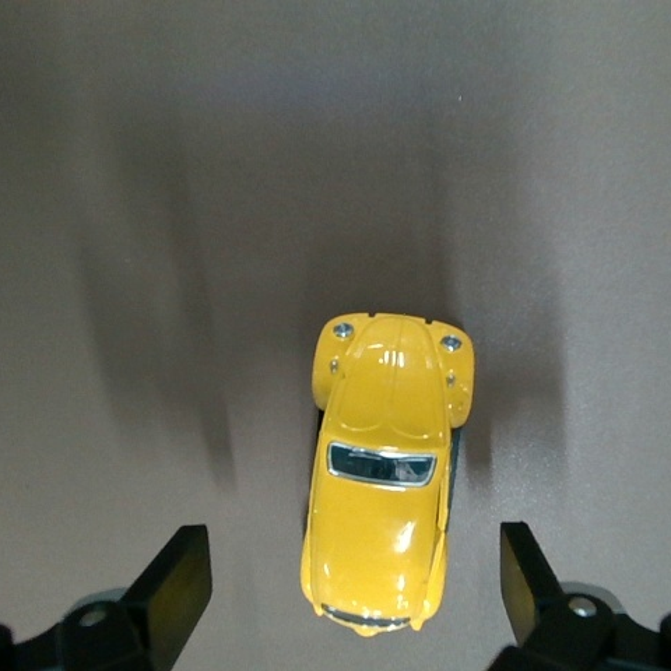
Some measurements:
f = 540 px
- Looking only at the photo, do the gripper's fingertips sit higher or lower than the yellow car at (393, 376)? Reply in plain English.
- The gripper's fingertips are lower in the photo.
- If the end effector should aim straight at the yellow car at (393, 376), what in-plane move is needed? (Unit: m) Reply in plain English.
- That's 0.011 m to the right and 0.053 m up.
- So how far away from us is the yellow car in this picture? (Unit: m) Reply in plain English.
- Looks like 0.133 m.
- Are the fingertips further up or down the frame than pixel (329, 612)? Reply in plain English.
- In the frame, the fingertips appear further up.
